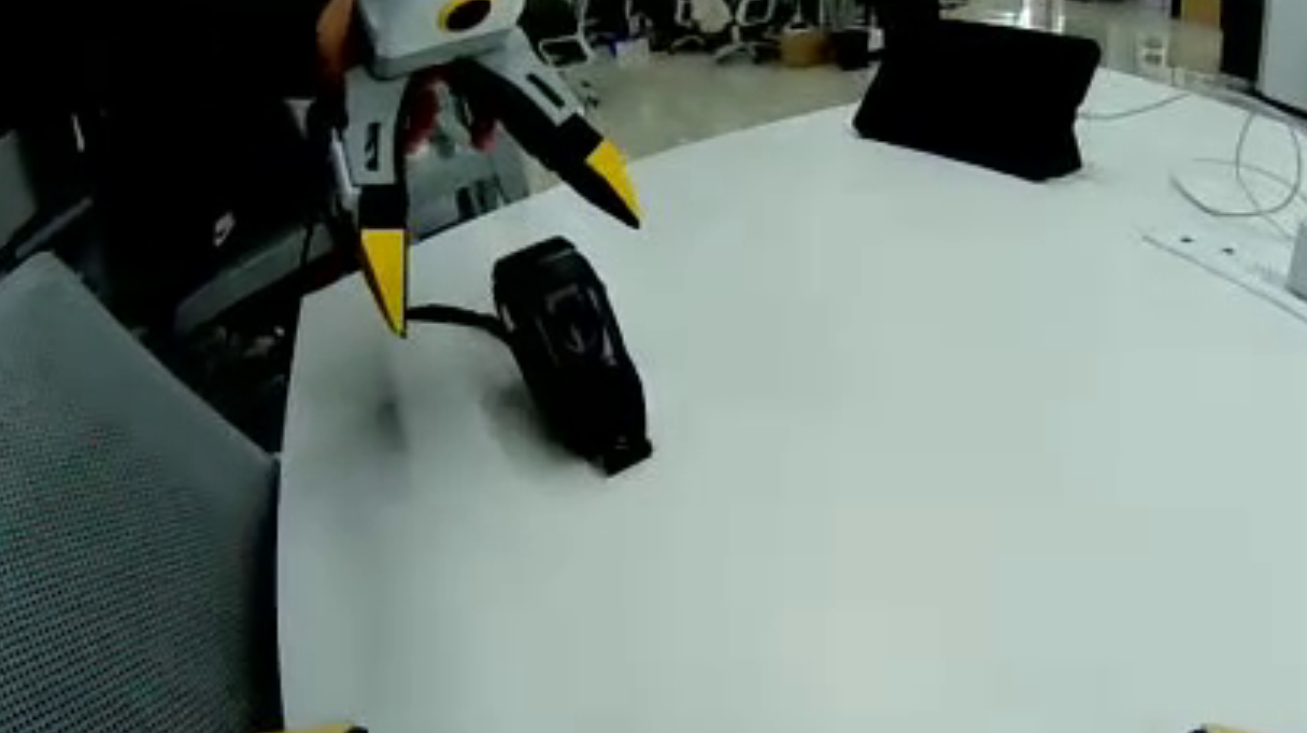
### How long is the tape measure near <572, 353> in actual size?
109 mm

